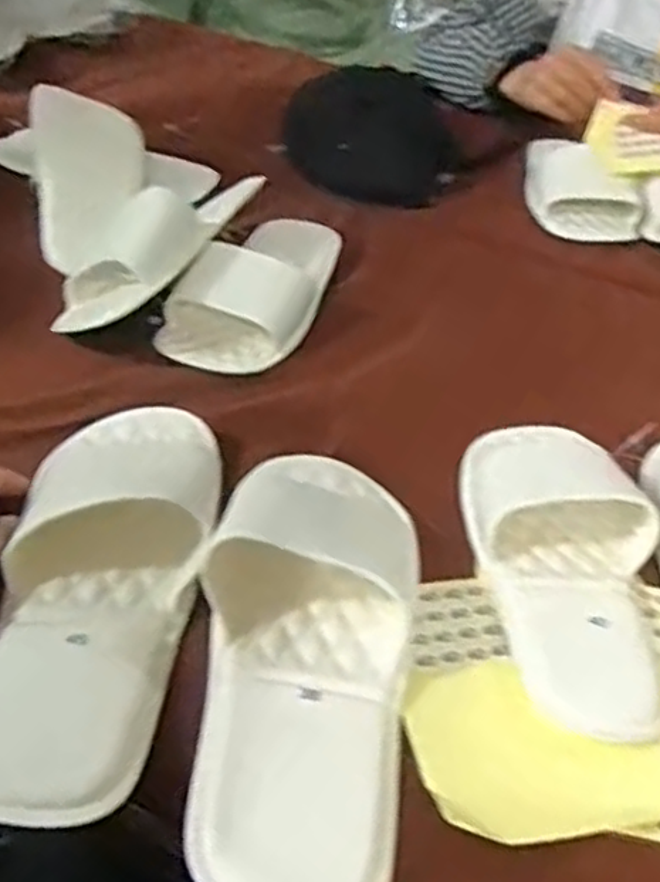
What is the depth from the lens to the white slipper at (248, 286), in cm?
70.5
